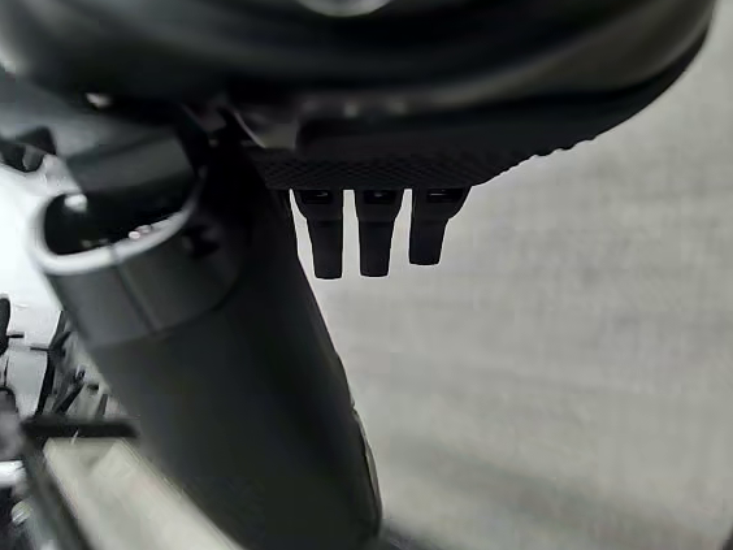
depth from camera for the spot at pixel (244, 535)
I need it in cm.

about 6.8cm

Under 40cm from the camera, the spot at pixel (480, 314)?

no

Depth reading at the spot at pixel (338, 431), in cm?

about 6.7cm

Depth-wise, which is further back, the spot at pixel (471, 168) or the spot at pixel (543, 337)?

the spot at pixel (543, 337)

